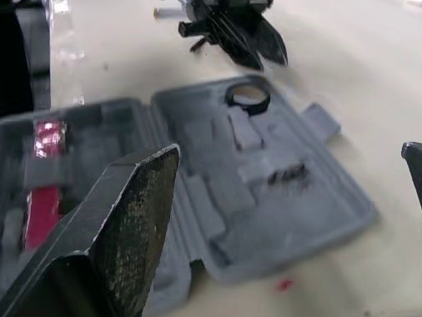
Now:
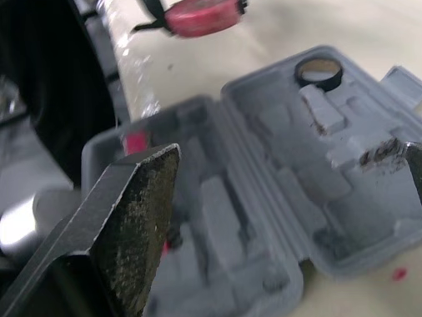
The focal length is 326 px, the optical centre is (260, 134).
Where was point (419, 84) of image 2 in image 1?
[331, 122]
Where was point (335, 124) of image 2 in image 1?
[252, 144]
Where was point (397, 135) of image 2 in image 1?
[305, 163]
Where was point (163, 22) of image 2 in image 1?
moved
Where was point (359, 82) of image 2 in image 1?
[282, 111]
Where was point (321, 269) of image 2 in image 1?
[211, 271]
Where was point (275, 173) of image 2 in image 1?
[186, 179]
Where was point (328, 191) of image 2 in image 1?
[233, 202]
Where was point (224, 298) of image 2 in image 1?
hidden
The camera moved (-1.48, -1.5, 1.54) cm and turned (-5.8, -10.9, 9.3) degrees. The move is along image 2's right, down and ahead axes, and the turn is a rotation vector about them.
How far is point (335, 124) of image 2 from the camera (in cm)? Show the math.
In image 1: (252, 144)
Lens distortion: small
Corrected for the turn = (252, 144) rotated by (5.8, 10.9, -9.3) degrees = (313, 107)
Shift in x = 313 - 335 = -22 px
Pixels from centre = 313 - 260 = 53 px
Depth = (focal length * move right - pixels from centre * move ahead) / shift = (326 * (-1.48) - 53 * 1.54) / (-22) = (-482.48 - 81.62) / (-22) = -564.1 / (-22) = 25.6 cm
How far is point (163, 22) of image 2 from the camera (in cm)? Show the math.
In image 1: it moved, so can't triangulate
Depth ~ 25.5 cm
